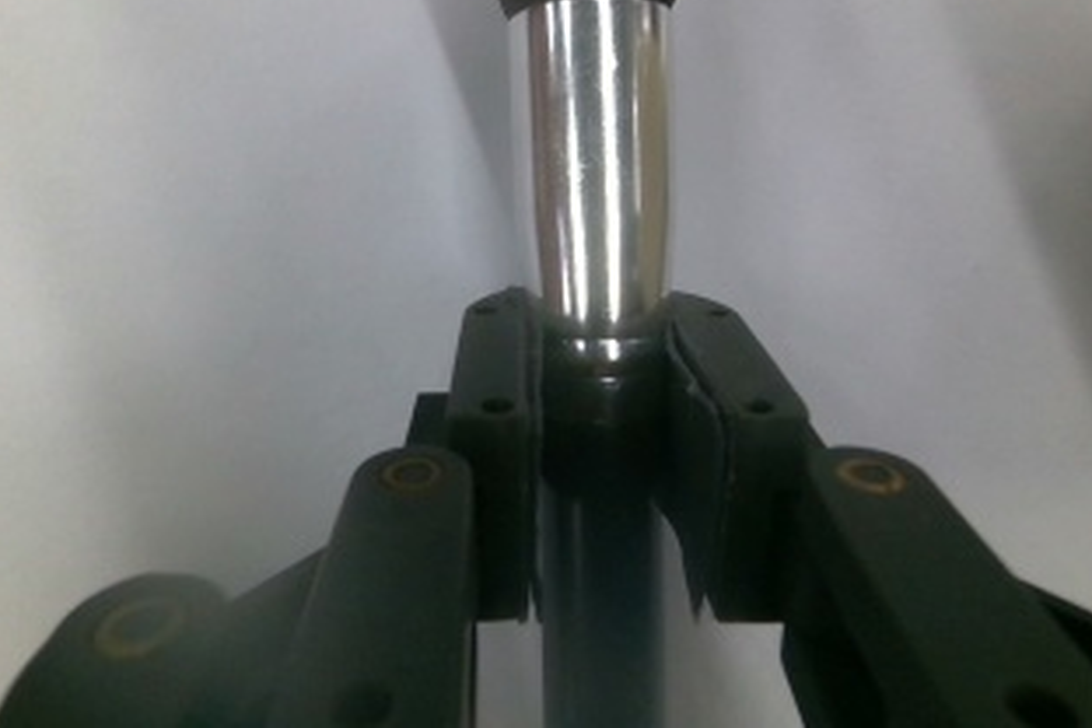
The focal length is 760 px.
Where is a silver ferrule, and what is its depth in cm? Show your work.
Location: (586, 36)
Edges: (516, 173), (666, 173)
Size in pixels = 666 - 516 = 150 px
Real size ≈ 1.7 cm
Distance from the camera = focal length * real size / size in pixels = 760 * 1.7 / 150 = 8.6 cm
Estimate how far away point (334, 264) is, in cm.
12.5
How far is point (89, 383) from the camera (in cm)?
12.4
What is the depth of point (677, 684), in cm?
11.7
